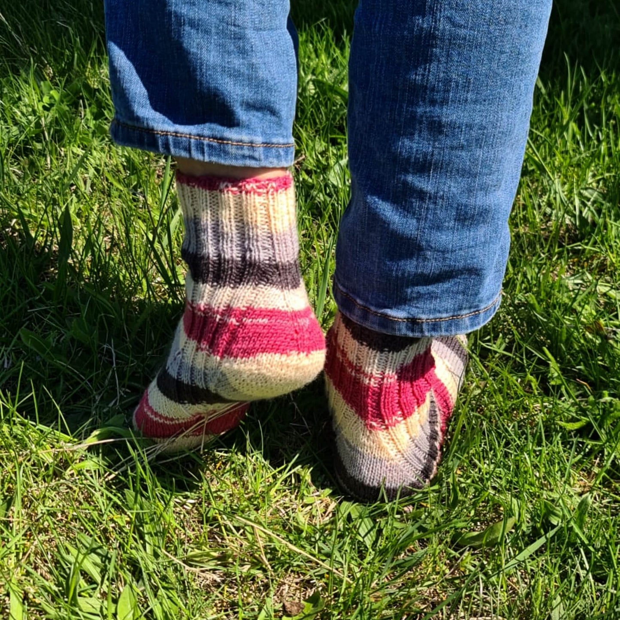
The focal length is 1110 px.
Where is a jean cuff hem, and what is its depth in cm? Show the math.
Location: (203, 147)
Edges: (110, 133), (293, 160)
Size in the image = sqrt((293 - 110)^2 + (160 - 133)^2) = 185 px
True size: about 13.5 cm
Distance from the camera = focal length * true size / size in the image = 1110 * 13.5 / 185 = 81.0 cm
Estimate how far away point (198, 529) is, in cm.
98.6
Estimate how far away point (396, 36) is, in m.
0.755
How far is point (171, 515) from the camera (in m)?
0.969
